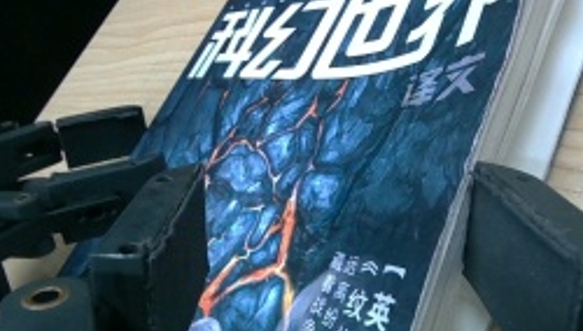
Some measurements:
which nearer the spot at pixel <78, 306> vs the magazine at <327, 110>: spot at pixel <78, 306>
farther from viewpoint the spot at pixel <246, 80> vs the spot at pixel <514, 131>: spot at pixel <246, 80>
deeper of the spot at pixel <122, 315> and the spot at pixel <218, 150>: spot at pixel <218, 150>
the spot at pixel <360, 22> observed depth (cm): 18.1
